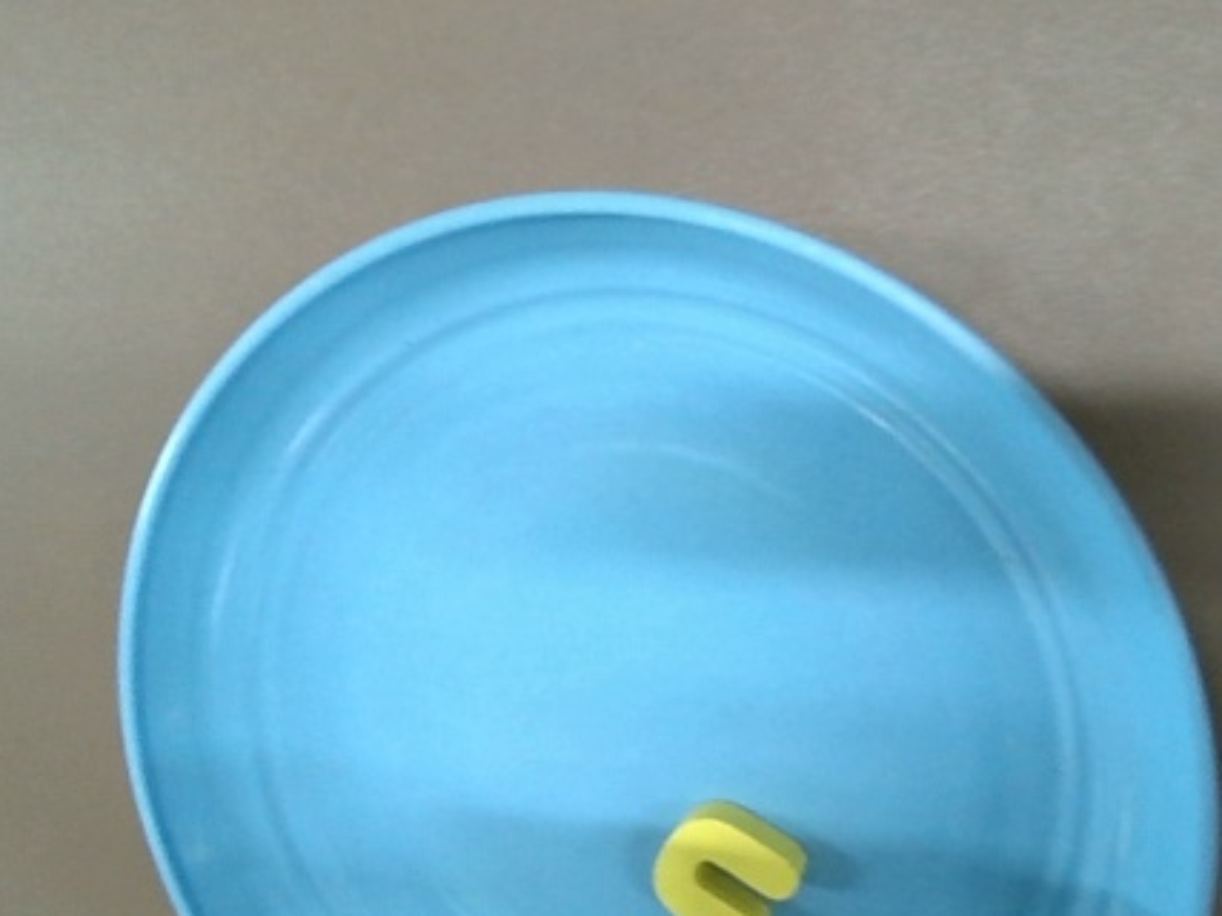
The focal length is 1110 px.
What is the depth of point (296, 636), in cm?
21.4
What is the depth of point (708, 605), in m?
0.192
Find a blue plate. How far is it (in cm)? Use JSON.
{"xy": [593, 513], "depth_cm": 19.5}
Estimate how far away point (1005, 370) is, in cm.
15.1
